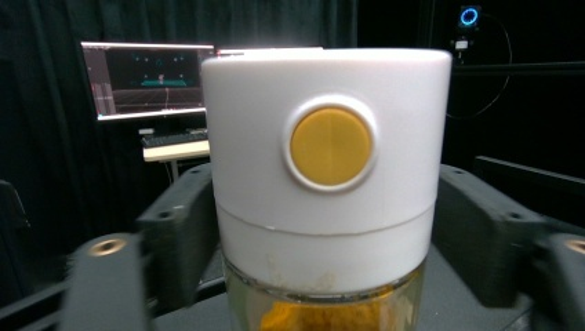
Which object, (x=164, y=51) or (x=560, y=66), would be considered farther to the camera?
(x=164, y=51)

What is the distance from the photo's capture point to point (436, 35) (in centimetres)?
127.0

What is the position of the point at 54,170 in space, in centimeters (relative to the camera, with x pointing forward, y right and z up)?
(141.9, -113.5, -1.9)

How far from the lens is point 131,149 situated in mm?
1537

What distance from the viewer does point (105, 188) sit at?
60.58 inches

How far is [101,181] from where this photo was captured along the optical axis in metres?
1.521

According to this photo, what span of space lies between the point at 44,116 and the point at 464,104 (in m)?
1.793

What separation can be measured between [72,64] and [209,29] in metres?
0.658

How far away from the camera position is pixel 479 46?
1.159m

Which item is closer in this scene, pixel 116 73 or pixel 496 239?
pixel 496 239

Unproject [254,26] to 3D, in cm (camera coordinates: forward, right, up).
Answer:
(168.5, -21.3, 78.7)

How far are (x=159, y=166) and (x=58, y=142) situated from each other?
1.482 ft

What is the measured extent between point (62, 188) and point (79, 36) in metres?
0.721

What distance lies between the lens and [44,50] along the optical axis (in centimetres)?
128.7

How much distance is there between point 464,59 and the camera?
3.981 ft

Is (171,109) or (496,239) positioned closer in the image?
(496,239)

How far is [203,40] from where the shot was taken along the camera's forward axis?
1586 millimetres

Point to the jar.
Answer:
(324, 186)
